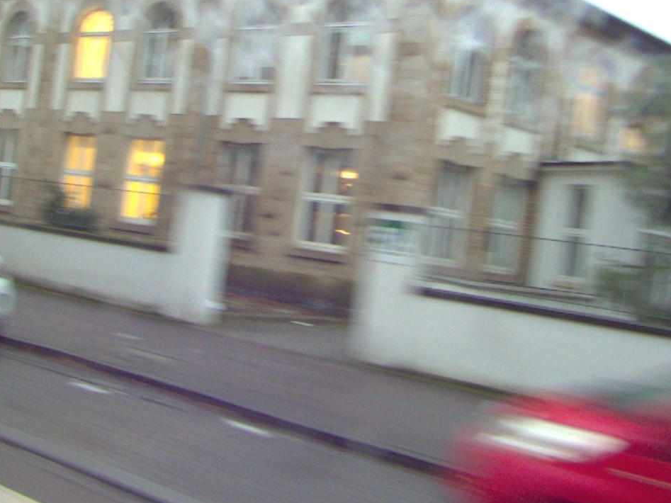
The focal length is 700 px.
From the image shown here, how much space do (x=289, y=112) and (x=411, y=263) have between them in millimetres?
8707

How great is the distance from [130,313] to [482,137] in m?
9.70

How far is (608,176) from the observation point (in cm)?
1661

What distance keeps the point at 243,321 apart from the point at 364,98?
267 inches

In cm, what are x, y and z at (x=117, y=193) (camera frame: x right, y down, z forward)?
(-594, -151, 1851)

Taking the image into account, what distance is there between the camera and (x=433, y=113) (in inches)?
605

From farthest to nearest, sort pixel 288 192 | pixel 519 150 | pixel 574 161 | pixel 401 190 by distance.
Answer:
pixel 574 161 > pixel 519 150 > pixel 288 192 > pixel 401 190

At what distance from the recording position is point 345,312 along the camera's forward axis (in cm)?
1255

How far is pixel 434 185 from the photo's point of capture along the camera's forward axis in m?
15.7

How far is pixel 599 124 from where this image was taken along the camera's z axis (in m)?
19.6

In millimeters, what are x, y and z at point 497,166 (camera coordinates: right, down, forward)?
(3770, -1912, 16886)

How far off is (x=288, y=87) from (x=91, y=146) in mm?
6916

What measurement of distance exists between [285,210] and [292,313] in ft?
15.8

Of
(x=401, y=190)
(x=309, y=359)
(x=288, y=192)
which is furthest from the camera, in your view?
(x=288, y=192)

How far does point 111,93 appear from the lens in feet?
61.4

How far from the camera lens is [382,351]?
8.68m

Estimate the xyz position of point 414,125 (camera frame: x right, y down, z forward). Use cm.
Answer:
(166, -258, 1508)

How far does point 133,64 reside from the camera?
1847 centimetres

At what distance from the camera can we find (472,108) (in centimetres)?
1623

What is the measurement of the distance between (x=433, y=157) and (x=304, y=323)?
226 inches

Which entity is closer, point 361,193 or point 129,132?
point 361,193

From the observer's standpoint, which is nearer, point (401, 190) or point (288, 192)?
point (401, 190)
